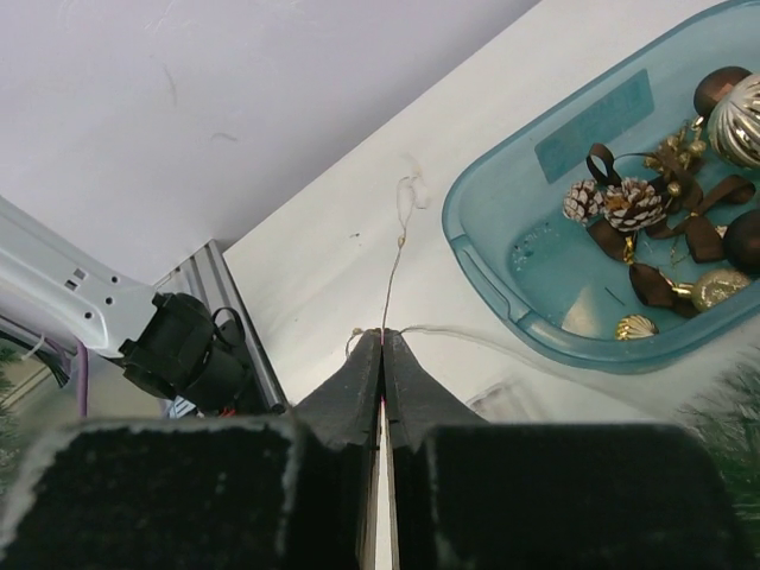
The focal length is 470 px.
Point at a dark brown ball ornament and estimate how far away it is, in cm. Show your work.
Location: (742, 234)
Edge pixels: (741, 215), (741, 271)
Size in pixels = 271 − 215 = 56 px
Physical size ≈ 4.1 cm
Distance from the camera = focal length × physical size ÷ size in pixels = 470 × 4.1 ÷ 56 = 34.4 cm
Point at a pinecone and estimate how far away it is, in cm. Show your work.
Location: (584, 201)
Edge pixels: (572, 187), (591, 216)
Size in pixels = √((591 − 572)² + (216 − 187)²) = 35 px
Physical size ≈ 3.3 cm
Distance from the camera = focal length × physical size ÷ size in pixels = 470 × 3.3 ÷ 35 = 44.3 cm
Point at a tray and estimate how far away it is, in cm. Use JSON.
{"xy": [531, 261], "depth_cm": 44.3}
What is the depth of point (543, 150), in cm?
43.8
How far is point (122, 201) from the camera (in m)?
0.657
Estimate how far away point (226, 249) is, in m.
0.760
